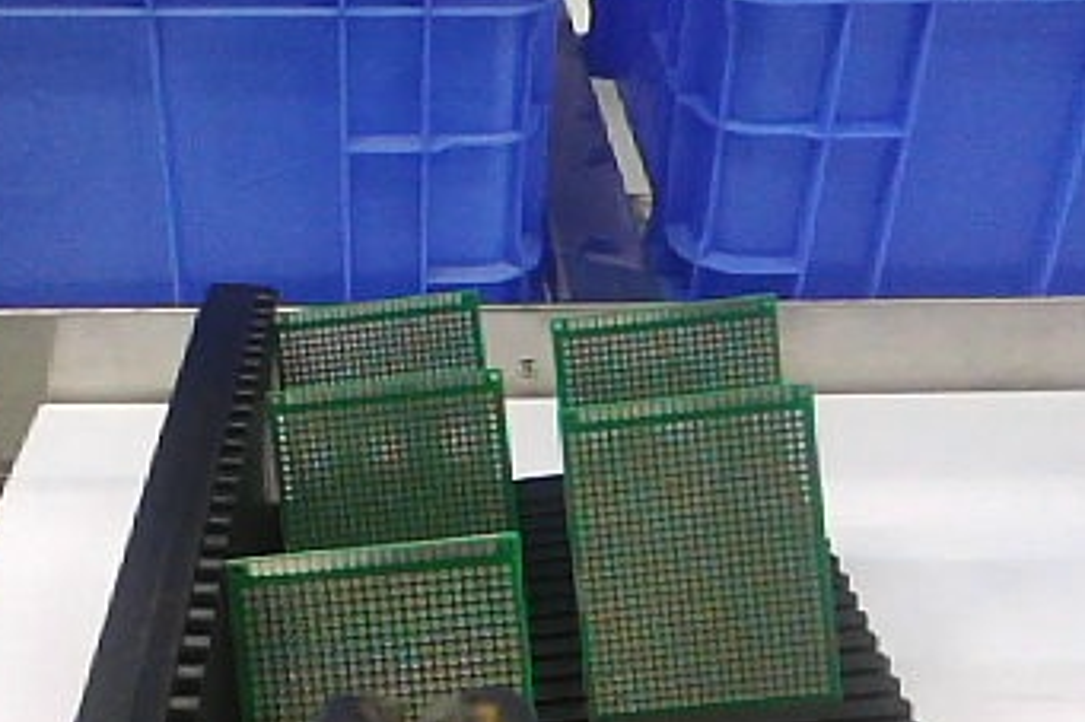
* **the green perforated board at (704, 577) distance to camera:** 372 mm
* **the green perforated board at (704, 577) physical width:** 60 mm
